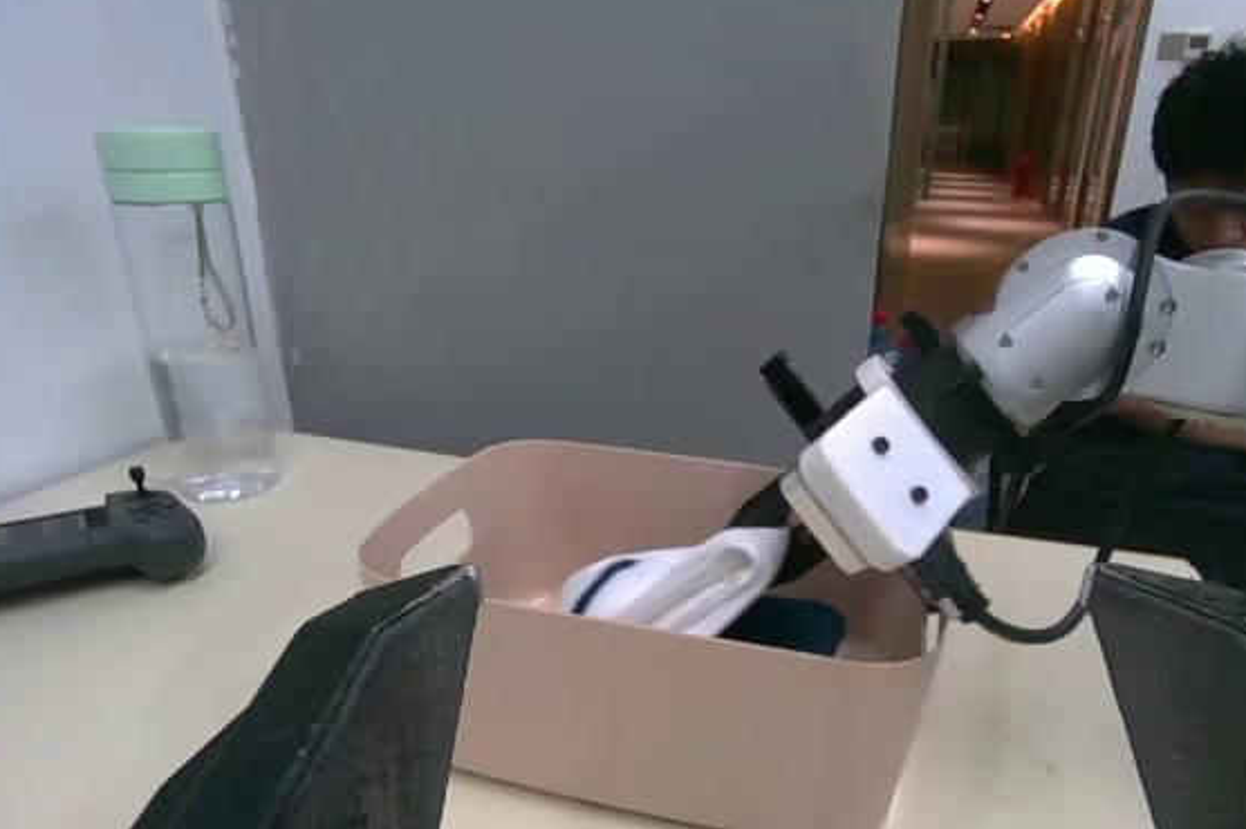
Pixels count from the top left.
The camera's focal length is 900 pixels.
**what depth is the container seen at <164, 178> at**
About 23.2in from the camera.

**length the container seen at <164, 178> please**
Around 10.3in long.

